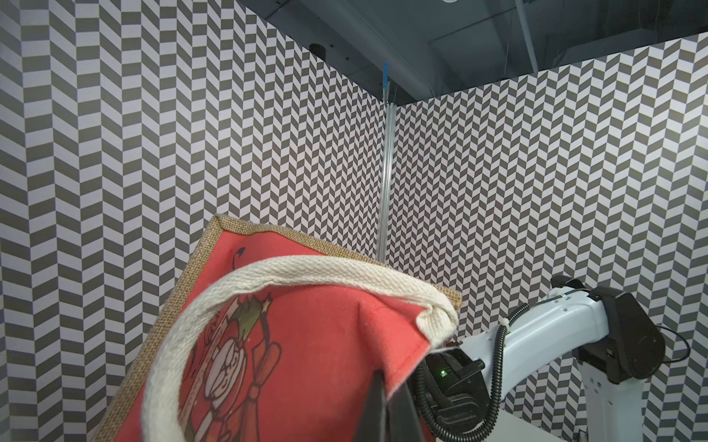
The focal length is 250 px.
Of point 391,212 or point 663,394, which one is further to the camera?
point 391,212

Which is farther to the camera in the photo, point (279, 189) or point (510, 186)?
point (510, 186)

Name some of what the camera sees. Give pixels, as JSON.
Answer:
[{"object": "white rope handle", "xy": [269, 276]}]

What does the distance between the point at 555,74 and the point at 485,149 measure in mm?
234

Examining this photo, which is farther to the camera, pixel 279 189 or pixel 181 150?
pixel 279 189

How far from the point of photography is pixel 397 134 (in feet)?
3.116

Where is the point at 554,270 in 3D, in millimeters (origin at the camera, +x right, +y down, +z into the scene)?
(501, 87, 688)

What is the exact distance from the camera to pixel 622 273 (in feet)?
1.975

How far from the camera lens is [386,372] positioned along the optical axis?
77 mm

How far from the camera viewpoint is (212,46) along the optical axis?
0.524 m

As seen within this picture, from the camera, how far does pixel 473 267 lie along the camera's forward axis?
2.665 feet

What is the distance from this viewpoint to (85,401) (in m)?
0.434

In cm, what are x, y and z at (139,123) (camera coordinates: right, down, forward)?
(-42.9, -19.5, 45.1)

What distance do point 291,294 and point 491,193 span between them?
786 millimetres

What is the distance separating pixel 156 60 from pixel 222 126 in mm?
138

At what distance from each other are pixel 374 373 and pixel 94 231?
1.953 ft

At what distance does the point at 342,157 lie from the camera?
2.791ft

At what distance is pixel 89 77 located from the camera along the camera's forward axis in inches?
15.72
